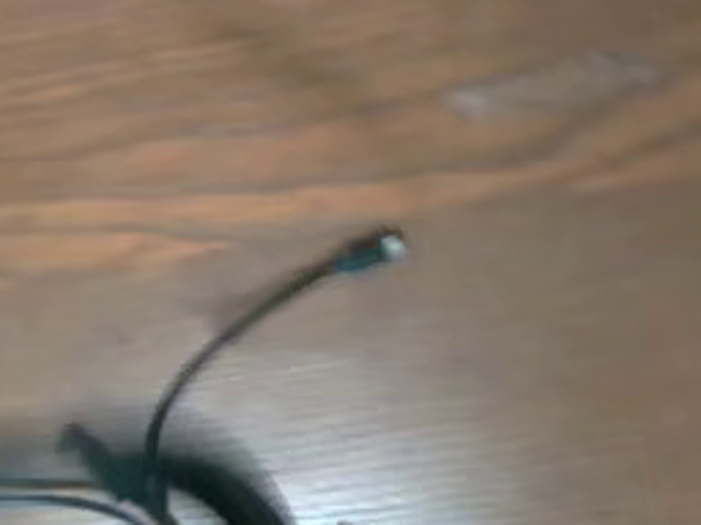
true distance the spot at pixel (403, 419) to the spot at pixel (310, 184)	4.2 inches.
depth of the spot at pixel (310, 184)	15.0 inches.
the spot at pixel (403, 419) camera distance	14.8 inches.
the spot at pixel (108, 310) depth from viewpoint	15.1 inches.
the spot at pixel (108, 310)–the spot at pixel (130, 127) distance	3.2 inches.
